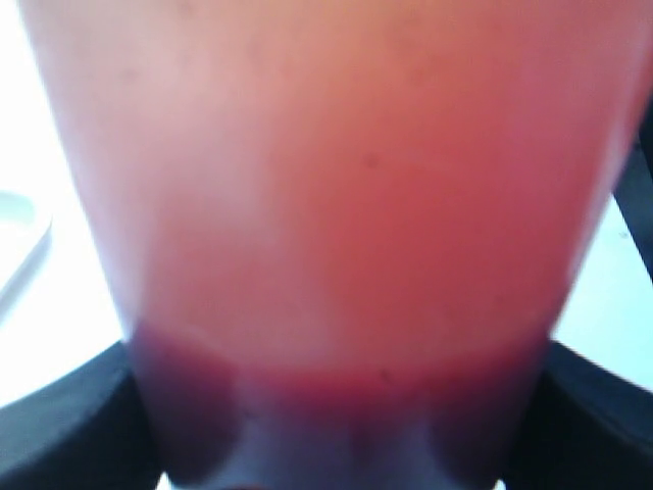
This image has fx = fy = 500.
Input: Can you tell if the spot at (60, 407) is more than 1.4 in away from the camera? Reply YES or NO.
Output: YES
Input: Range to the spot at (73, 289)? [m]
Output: 0.216
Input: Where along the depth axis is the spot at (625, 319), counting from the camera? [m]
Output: 0.225
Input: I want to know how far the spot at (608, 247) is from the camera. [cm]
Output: 25.7
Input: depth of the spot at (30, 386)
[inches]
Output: 7.2
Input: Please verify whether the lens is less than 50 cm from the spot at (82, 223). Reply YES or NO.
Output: YES
